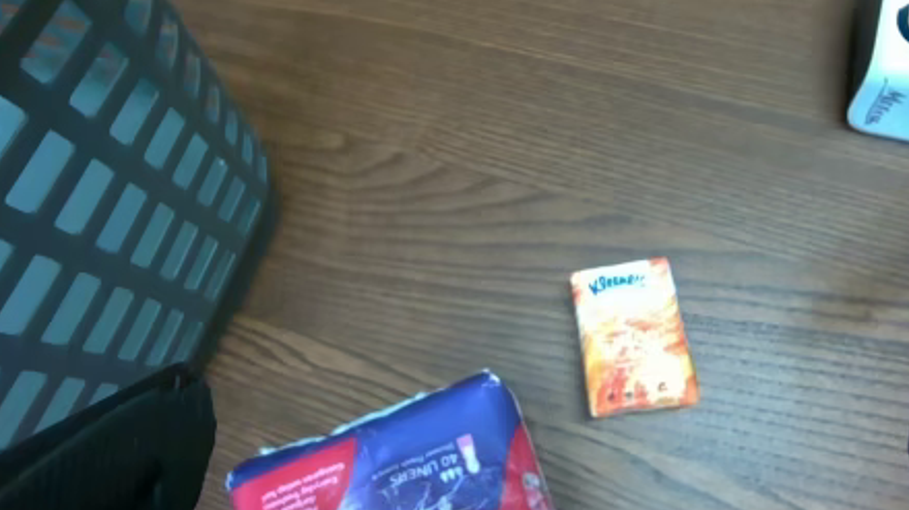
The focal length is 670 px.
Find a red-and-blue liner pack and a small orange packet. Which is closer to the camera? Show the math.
Red-and-blue liner pack: pixel (426, 471), depth: about 29.3 cm
Small orange packet: pixel (627, 312), depth: about 34.3 cm
Comparison: 29.3 < 34.3
Closer: red-and-blue liner pack
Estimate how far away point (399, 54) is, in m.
0.454
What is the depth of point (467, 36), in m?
0.457
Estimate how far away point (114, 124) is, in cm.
24.0
